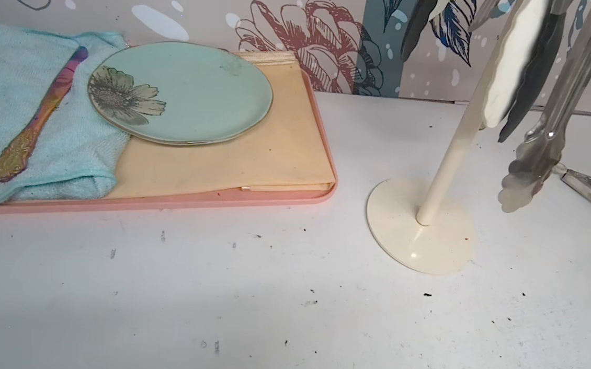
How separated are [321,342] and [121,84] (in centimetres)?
37.0

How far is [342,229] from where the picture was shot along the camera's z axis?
387mm

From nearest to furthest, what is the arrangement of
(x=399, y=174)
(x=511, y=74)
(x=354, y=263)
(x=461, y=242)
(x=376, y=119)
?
(x=511, y=74) < (x=354, y=263) < (x=461, y=242) < (x=399, y=174) < (x=376, y=119)

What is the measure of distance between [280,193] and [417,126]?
0.887 feet

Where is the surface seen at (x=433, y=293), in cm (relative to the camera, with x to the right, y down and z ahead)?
(14.5, 10.7, 34.0)

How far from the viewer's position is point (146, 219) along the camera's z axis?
0.373 meters

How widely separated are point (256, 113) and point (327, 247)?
0.634ft

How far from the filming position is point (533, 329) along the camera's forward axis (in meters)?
0.320

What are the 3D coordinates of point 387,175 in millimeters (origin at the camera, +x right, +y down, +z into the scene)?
(124, -10, 454)

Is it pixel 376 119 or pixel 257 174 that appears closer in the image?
pixel 257 174

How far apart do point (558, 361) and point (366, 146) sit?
13.14 inches

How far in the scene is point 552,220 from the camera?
433 mm

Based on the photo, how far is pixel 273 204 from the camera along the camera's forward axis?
0.398m

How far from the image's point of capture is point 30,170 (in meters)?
0.374

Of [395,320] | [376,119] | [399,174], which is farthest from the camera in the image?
[376,119]

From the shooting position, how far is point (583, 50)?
19.0 centimetres

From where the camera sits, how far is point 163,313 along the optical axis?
31.0cm

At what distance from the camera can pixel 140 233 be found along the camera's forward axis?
0.361 metres

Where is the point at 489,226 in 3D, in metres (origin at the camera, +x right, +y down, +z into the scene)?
(0.251, 0.050, 0.413)

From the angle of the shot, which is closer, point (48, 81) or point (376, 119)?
point (48, 81)

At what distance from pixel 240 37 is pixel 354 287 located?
0.386 m

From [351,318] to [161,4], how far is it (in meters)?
0.445

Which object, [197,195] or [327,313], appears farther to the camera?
[197,195]
